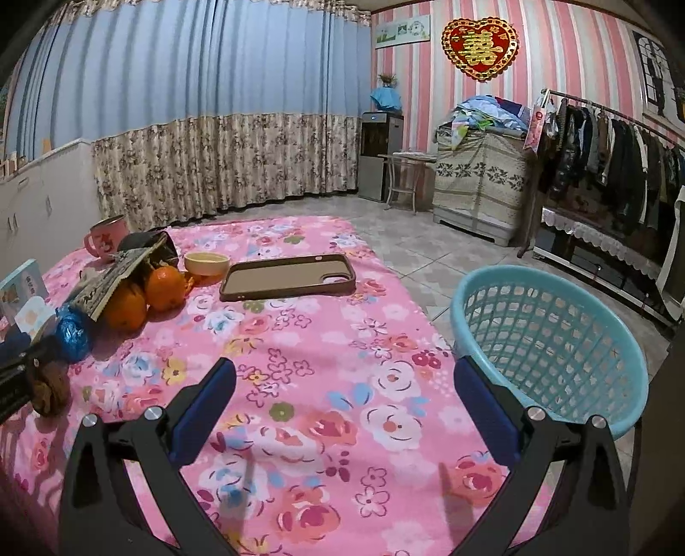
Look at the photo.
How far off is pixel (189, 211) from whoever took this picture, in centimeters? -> ~203.8 centimeters
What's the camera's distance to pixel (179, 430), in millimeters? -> ~57 millimeters
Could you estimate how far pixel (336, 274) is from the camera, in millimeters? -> ~307 millimeters
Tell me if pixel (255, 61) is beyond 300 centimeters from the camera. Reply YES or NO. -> NO
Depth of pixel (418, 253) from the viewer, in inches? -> ~62.9 inches
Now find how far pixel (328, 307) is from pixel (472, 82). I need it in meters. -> ~2.766 meters
